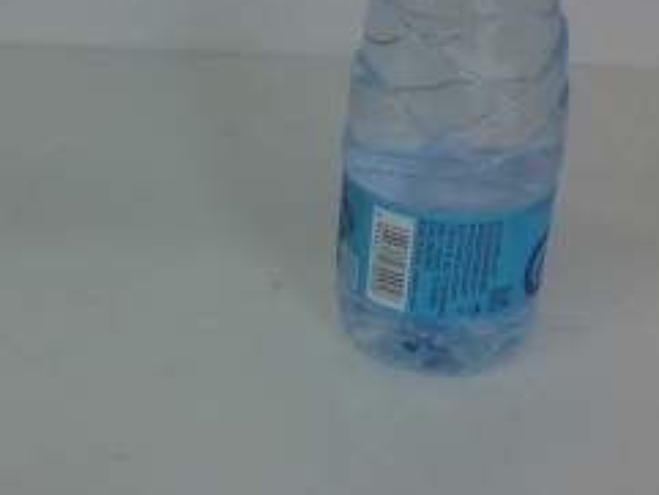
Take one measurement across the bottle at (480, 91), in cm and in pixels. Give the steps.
Physical size ≈ 6.0 cm
Edge pixels: (350, 78), (568, 100)
Apparent size = √((568 - 350)² + (100 - 78)²) = 219 px
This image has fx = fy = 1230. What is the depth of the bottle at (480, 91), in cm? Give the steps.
Depth = focal length × physical size / apparent size = 1230 × 6.0 / 219 = 33.7 cm
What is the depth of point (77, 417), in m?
0.377
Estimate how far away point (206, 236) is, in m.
0.471
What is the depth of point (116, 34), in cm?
63.8
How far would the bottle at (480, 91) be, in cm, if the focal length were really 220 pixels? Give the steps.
Depth = focal length × physical size / apparent size = 220 × 6.0 / 219 = 6.0 cm
